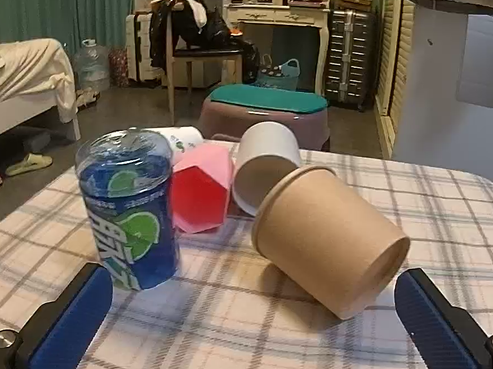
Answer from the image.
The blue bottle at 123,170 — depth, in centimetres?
20.6

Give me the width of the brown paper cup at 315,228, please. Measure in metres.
0.073

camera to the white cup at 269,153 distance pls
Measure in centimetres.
31.0

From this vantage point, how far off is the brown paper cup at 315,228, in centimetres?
21.5

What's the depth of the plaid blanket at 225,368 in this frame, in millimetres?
187

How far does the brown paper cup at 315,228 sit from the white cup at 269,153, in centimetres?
11.1

